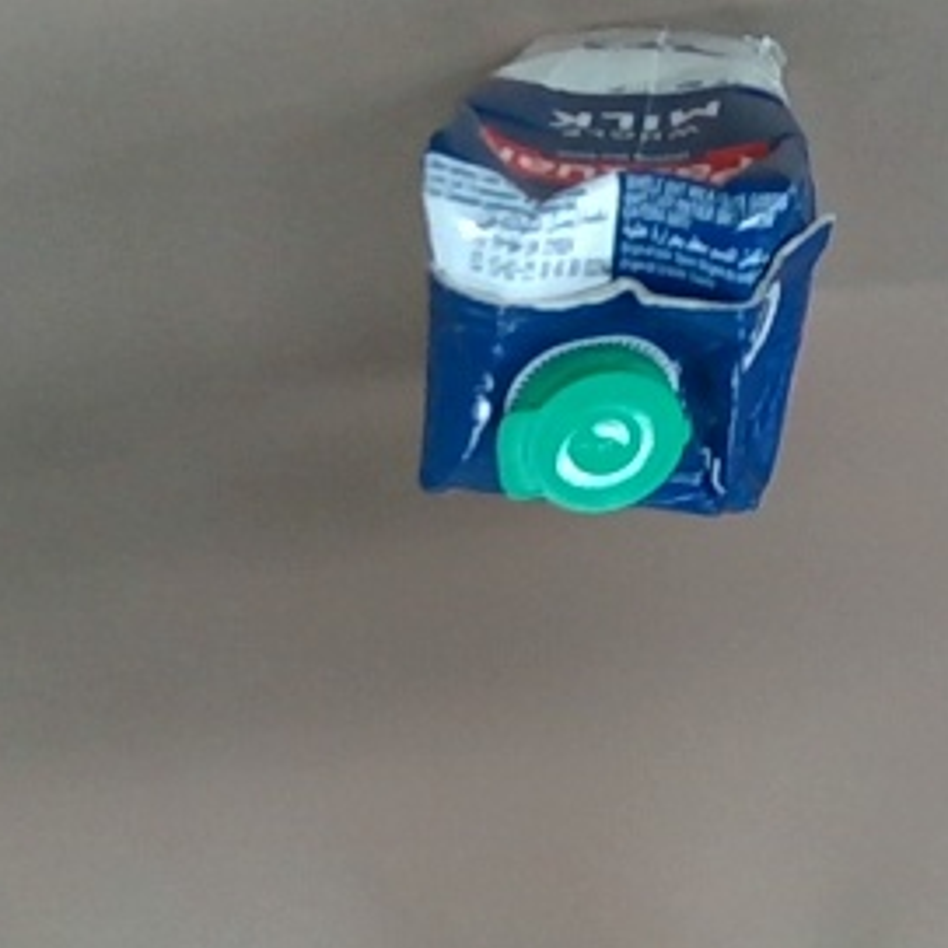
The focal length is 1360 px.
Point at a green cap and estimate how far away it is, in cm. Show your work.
Position in the image: (596, 425)
Opposite edges: (501, 426), (687, 426)
Apparent span = 687 − 501 = 186 px
Physical span ≈ 3.4 cm
Depth = focal length × physical span ÷ apparent span = 1360 × 3.4 ÷ 186 = 24.9 cm
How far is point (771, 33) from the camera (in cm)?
39.3
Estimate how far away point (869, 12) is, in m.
0.39
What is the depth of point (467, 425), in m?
0.25
